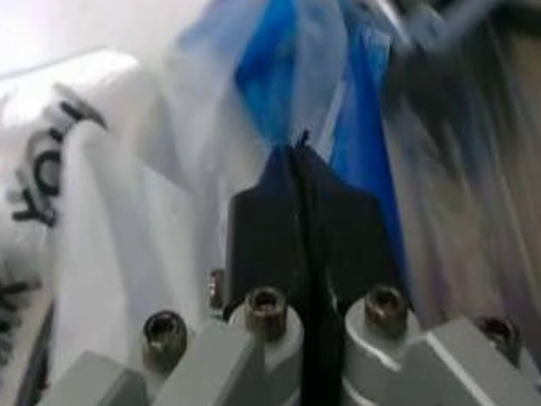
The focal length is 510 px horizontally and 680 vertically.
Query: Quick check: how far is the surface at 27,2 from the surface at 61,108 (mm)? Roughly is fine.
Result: 125 mm
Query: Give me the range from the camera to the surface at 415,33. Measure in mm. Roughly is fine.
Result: 175 mm
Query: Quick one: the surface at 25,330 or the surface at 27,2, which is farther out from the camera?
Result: the surface at 27,2
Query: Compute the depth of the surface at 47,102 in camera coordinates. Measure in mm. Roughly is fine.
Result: 383 mm
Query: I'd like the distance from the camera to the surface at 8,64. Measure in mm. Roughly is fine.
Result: 431 mm
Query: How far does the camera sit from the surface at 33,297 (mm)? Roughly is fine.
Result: 379 mm
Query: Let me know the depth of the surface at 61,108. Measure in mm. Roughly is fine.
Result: 385 mm
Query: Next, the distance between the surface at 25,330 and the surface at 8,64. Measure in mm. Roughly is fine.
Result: 177 mm
